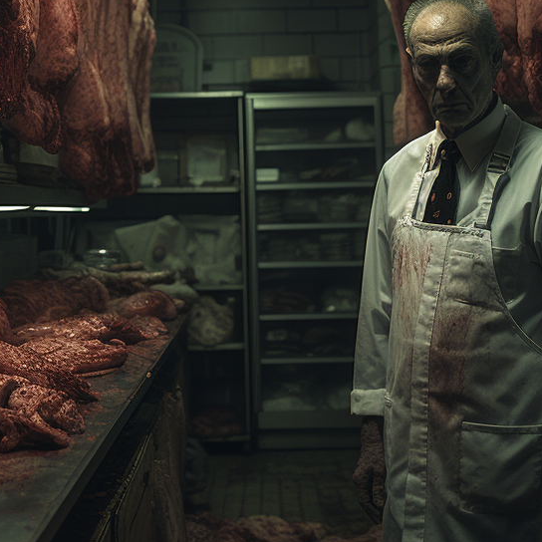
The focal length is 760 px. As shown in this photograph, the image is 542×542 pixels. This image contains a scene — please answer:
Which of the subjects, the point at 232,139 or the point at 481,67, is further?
the point at 232,139

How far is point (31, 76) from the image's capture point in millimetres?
2376

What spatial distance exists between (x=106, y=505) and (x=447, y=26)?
5.53 feet

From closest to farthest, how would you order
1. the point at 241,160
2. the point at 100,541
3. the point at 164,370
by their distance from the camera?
the point at 100,541 < the point at 164,370 < the point at 241,160

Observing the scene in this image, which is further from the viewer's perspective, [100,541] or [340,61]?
[340,61]

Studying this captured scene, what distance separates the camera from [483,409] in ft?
7.17

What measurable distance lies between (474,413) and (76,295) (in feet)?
6.97

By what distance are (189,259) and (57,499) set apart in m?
4.73

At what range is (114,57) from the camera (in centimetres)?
368

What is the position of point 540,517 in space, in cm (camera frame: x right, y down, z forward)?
(70, 64, 214)

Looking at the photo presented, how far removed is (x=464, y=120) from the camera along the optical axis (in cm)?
226

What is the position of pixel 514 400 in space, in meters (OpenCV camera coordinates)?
(0.65, 0.34, 2.17)

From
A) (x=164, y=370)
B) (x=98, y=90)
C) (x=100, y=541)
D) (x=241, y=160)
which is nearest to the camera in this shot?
(x=100, y=541)

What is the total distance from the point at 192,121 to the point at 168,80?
49cm

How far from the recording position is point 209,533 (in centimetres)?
406

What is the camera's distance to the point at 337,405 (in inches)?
253

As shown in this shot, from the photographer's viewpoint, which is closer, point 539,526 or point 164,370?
point 539,526

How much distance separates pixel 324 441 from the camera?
248 inches

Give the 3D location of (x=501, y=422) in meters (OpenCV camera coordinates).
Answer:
(0.62, 0.40, 2.17)

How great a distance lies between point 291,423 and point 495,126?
4325 millimetres

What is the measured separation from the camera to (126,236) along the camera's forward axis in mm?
5979

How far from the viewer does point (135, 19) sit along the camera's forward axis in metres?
4.51

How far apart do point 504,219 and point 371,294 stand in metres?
0.55
